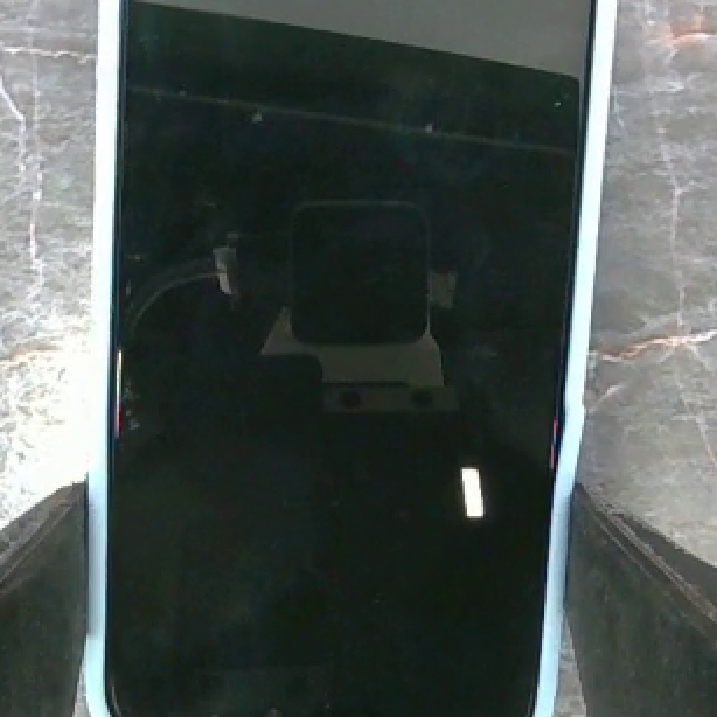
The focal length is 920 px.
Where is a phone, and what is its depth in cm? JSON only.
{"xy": [356, 10], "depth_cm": 13.4}
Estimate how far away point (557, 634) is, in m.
0.146
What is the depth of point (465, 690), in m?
0.146
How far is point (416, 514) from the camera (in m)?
0.143
